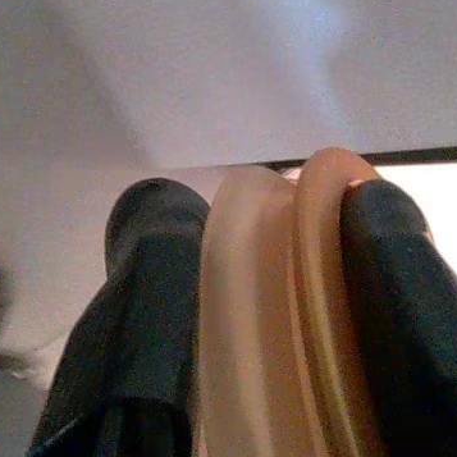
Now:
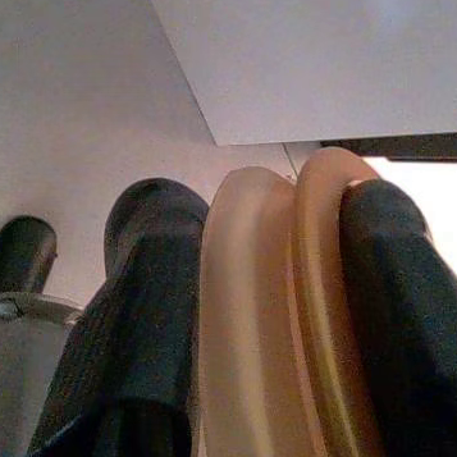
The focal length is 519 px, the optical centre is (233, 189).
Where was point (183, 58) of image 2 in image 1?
[112, 90]
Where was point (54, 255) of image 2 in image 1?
[0, 306]
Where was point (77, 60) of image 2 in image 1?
[2, 104]
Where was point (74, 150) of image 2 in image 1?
[11, 196]
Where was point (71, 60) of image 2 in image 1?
out of view
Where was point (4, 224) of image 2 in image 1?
out of view
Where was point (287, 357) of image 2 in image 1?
on the gripper
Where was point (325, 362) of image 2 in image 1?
on the gripper
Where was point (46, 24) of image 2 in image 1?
out of view
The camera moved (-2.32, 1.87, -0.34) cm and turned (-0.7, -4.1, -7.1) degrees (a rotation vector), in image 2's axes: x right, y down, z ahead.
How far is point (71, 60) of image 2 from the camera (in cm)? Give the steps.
Same point in image 1: out of view, so can't triangulate
Depth ≈ 59.2 cm
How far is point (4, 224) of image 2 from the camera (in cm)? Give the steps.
Same point in image 1: out of view, so can't triangulate
Depth ≈ 58.4 cm
